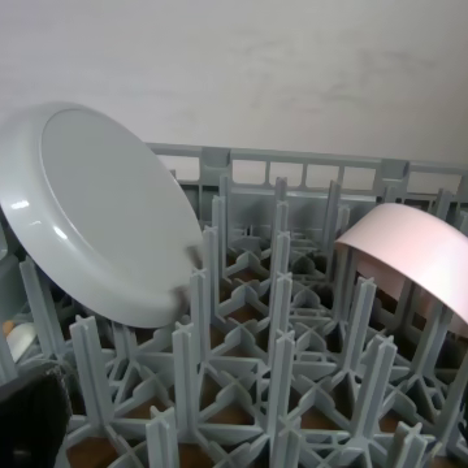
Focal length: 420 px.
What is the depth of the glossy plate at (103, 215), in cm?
26.4
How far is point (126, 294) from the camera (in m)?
0.256
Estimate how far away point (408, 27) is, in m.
0.494
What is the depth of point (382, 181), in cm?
43.9
